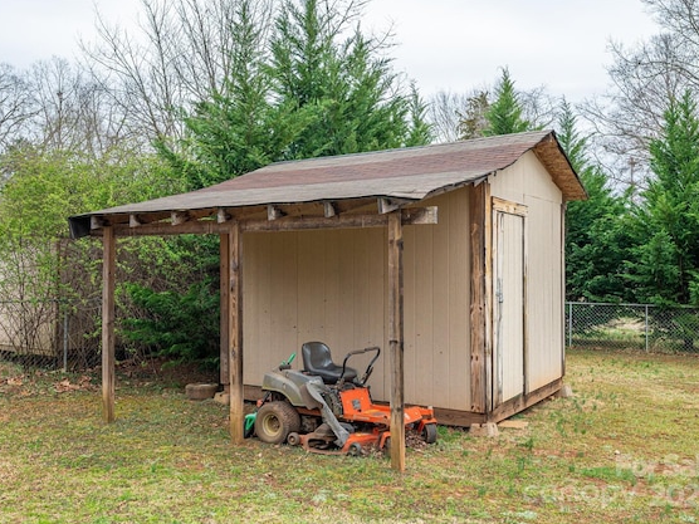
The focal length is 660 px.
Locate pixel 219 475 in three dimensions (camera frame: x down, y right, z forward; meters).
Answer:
(1.54, -0.94, 4.72)

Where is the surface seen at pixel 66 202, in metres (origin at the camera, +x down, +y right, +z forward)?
(-0.78, -3.74, 8.63)

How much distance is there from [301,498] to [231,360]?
1.73 m

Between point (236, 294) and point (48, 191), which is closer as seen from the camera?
point (236, 294)

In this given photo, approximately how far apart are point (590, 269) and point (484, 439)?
8370mm

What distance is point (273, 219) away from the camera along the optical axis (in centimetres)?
532

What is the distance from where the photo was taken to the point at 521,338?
692 centimetres

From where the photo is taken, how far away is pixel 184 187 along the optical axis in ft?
31.3

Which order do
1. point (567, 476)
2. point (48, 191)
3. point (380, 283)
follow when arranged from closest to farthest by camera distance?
point (567, 476) → point (380, 283) → point (48, 191)

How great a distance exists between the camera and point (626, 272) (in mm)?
12991

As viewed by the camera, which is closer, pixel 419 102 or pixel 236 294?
pixel 236 294

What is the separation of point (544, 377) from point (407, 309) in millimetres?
2202

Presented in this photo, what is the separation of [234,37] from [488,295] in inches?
361

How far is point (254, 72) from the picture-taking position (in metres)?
9.82

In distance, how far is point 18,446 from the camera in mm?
5575

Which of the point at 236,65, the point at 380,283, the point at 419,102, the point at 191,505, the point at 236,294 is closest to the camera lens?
the point at 191,505

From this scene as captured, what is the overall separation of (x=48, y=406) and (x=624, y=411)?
20.9 feet

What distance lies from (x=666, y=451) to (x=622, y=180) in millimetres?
18270

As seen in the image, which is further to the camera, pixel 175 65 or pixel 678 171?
pixel 175 65

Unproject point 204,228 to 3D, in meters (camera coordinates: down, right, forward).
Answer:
(-0.31, -1.32, 5.95)

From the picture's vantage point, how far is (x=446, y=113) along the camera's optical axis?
90.5 feet

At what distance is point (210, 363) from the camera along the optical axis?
8.92 m

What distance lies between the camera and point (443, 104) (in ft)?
92.2
